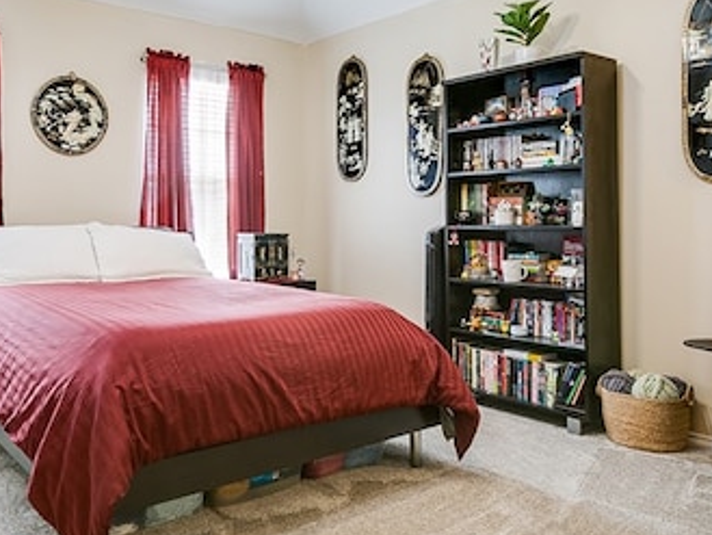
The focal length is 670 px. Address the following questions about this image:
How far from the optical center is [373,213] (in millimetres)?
5187

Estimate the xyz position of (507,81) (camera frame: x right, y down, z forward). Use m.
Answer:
(0.91, -1.17, 4.26)

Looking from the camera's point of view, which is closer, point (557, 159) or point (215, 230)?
point (557, 159)

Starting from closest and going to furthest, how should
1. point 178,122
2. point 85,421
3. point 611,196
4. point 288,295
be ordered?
point 85,421 → point 288,295 → point 611,196 → point 178,122

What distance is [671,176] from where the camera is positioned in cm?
369

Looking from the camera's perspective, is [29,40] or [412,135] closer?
[29,40]

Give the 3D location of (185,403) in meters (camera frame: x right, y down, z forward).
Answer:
(-0.56, 0.44, 2.14)

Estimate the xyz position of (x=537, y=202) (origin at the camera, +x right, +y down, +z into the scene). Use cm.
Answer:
(101, -39, 403)

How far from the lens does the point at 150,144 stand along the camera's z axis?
4.60m

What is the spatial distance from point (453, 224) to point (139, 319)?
246 centimetres

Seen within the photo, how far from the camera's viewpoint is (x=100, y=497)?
1880 millimetres

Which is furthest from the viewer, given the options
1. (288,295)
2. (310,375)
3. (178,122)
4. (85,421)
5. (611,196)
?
(178,122)

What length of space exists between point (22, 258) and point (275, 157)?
2467mm

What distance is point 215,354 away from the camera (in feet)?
7.42

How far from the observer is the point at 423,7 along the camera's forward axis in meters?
4.71

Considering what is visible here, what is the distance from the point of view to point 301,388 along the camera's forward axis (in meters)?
2.47

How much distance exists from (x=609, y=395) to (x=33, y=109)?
12.3ft

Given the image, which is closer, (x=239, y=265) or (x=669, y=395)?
(x=669, y=395)

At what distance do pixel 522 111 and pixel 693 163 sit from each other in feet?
2.91

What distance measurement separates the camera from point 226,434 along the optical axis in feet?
7.39

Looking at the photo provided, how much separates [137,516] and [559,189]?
293 cm

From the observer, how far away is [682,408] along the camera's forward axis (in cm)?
351

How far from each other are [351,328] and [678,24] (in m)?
2.38
